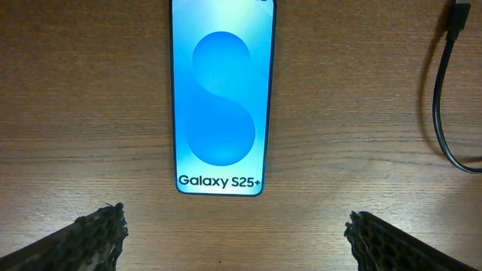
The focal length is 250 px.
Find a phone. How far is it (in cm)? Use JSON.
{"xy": [221, 28], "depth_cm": 17.6}
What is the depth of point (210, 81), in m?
0.19
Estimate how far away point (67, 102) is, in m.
0.20
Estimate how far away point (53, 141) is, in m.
0.20
